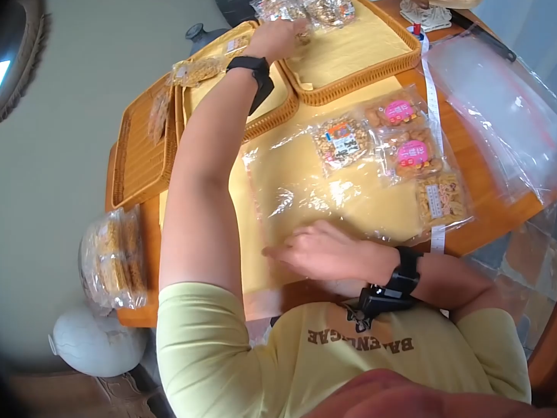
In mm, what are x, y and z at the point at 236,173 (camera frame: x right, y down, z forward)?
(-74, -60, 402)

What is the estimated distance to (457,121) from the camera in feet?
0.892

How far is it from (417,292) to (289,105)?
0.337 m

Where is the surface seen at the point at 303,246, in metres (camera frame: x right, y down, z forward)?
(0.028, 0.043, 0.273)

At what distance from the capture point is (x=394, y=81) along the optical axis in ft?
1.067

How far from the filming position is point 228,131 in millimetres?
236

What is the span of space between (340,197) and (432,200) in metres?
0.133

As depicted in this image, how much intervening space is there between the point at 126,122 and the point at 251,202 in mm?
570

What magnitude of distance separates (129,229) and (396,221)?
0.526 metres

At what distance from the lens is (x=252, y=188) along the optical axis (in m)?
0.388

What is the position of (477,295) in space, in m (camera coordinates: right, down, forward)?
(0.238, 0.113, 0.196)

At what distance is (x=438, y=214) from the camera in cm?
25.5

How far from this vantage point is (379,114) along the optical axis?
31.6cm

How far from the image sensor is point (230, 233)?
0.731 ft

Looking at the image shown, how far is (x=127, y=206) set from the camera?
48.1cm

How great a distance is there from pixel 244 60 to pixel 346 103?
181mm

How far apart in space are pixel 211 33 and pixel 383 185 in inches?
52.57

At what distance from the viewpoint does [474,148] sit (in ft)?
0.825
